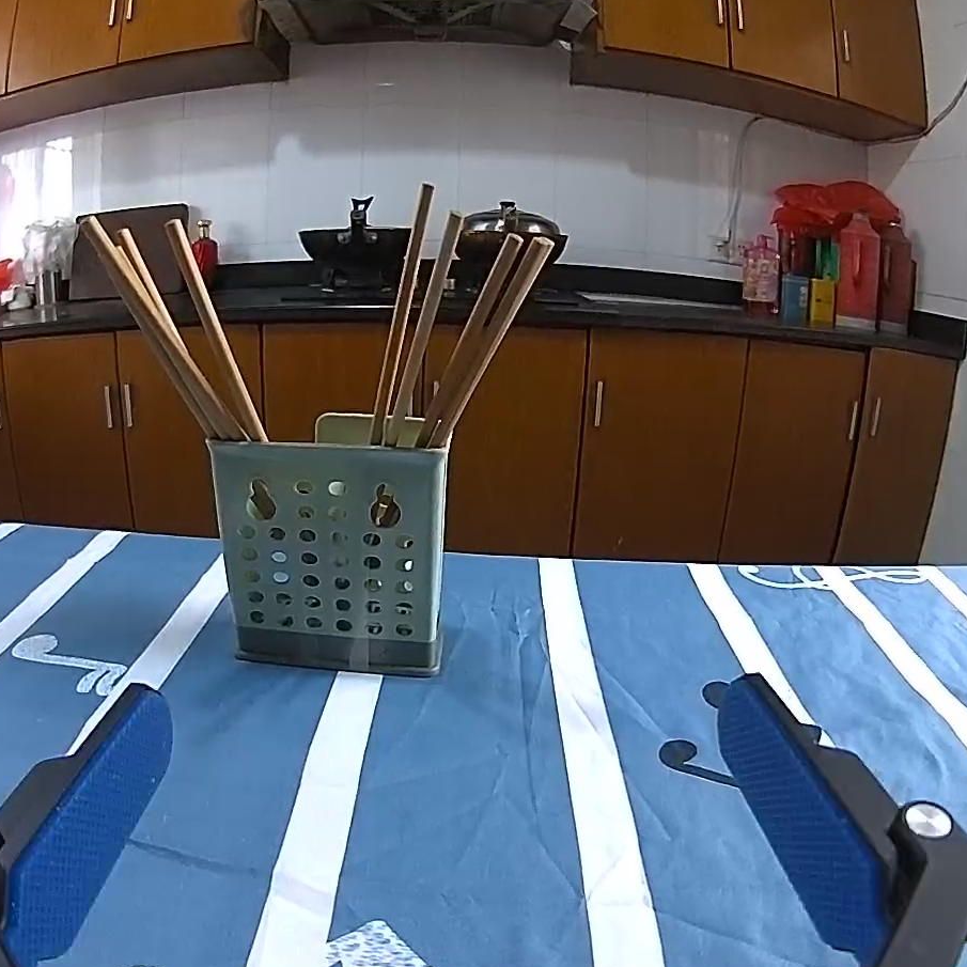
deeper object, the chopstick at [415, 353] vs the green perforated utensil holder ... The green perforated utensil holder
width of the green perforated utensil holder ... 129 mm
